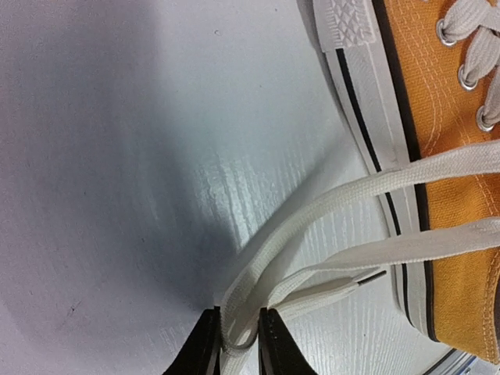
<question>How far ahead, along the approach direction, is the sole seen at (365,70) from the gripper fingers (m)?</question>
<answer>Still 0.022 m.</answer>
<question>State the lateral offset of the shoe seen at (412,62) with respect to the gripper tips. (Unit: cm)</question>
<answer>Looks like 5.3 cm to the right.</answer>
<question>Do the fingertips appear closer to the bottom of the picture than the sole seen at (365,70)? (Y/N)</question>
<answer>Y.</answer>
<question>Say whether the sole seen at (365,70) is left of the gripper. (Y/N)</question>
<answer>N</answer>
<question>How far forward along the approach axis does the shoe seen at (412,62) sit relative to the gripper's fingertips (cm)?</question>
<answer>Close to 1.4 cm.</answer>
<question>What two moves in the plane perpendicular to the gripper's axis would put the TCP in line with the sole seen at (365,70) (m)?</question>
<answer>Move 0.039 m to the right and 0.088 m up.</answer>
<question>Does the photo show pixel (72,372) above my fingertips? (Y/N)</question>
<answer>N.</answer>
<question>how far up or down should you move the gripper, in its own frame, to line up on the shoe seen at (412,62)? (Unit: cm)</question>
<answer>Go 9.3 cm up.</answer>
